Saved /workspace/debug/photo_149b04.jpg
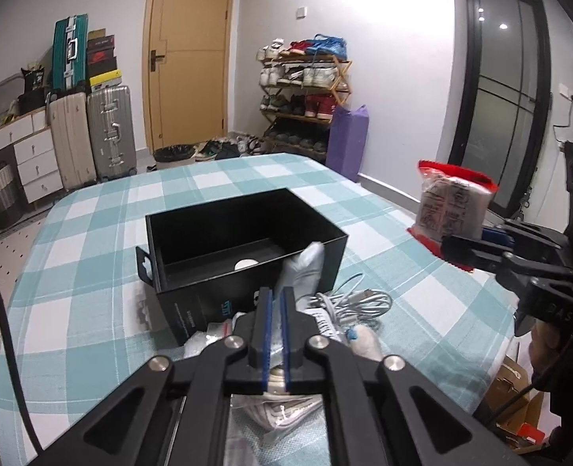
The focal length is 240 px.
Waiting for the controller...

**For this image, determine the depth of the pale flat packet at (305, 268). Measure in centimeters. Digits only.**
17.8

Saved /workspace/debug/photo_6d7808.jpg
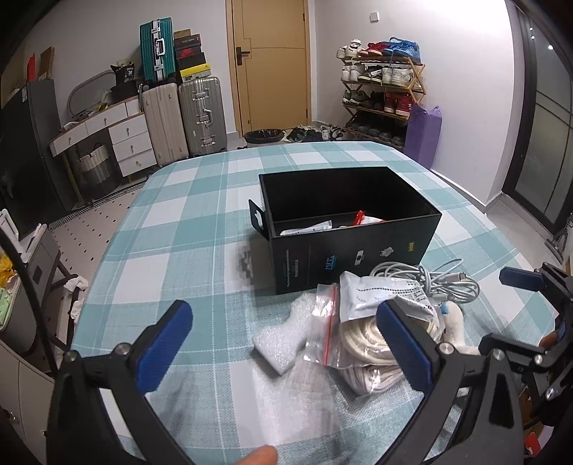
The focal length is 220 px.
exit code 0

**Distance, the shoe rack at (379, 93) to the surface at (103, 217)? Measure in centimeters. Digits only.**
226.7

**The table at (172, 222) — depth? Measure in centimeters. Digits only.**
31.2

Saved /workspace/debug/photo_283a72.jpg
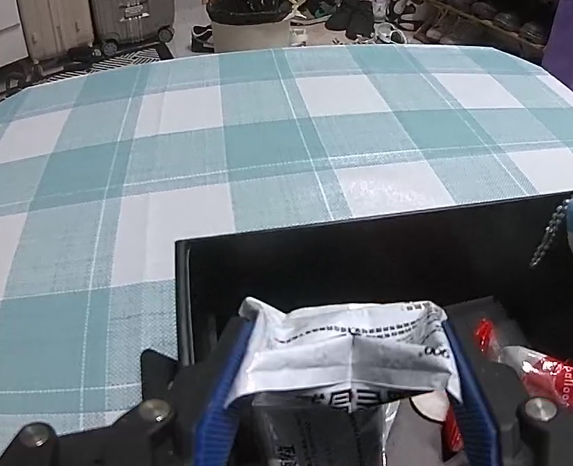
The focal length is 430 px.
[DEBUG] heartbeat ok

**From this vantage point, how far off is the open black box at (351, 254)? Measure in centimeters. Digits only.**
16.8

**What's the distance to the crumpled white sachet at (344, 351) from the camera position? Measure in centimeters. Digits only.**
10.7

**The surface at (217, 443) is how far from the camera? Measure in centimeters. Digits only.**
8.2

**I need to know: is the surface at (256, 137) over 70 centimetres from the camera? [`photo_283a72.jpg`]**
No

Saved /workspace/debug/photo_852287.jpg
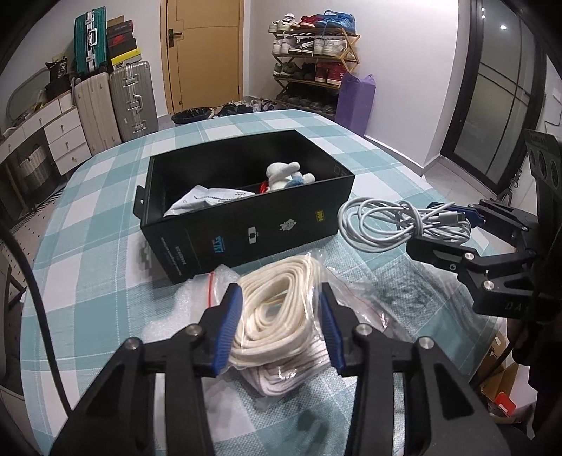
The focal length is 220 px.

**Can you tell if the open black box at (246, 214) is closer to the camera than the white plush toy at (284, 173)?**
Yes

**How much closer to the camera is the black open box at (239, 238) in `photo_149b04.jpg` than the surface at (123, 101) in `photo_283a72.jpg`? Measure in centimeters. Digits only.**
6.2

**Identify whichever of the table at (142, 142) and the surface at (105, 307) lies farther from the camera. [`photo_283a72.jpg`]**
table at (142, 142)

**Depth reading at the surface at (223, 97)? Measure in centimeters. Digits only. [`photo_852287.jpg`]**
212.0

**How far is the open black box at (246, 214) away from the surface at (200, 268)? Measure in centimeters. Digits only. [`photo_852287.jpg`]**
6.4

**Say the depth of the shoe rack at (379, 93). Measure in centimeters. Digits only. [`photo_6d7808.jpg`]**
128.4

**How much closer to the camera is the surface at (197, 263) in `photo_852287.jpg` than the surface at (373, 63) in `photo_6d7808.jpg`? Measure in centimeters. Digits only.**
97.6

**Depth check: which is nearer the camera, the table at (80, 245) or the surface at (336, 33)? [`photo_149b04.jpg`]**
table at (80, 245)

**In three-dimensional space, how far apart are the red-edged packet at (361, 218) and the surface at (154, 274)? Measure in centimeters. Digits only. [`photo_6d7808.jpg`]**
27.0

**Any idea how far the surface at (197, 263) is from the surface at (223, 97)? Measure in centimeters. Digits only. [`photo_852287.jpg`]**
260.9

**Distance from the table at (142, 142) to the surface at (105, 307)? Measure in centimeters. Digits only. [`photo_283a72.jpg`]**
15.8

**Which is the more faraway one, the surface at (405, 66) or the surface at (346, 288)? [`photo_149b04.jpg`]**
surface at (405, 66)

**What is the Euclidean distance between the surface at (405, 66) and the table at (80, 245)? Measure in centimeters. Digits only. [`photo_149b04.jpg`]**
163.5

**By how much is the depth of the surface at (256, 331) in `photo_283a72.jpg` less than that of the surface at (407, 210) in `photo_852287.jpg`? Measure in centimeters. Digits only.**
2.8

